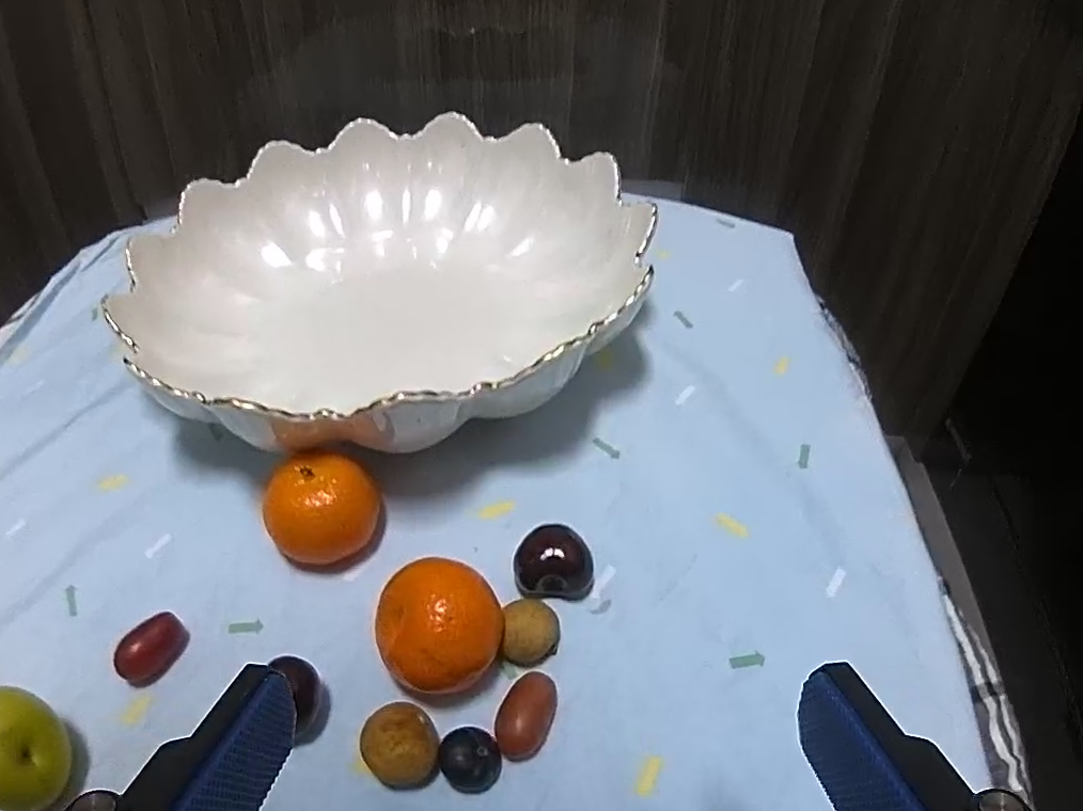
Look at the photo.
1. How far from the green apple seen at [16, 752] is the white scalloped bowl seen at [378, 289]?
31.4 cm
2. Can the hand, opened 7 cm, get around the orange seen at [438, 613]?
yep
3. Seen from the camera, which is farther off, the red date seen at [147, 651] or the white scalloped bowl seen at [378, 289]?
the white scalloped bowl
